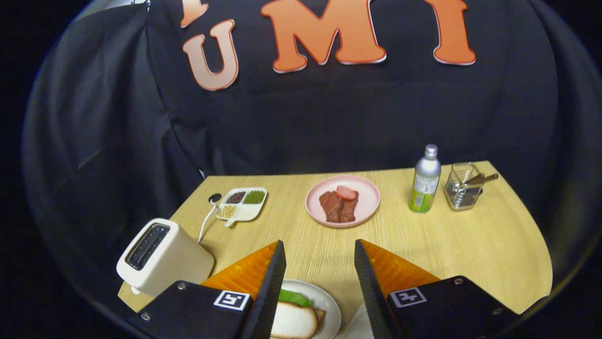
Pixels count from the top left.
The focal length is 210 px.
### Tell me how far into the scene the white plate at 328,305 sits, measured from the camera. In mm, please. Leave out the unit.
294

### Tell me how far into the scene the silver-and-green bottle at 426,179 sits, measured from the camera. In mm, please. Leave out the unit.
382

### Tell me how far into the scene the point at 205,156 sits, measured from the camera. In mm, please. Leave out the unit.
961

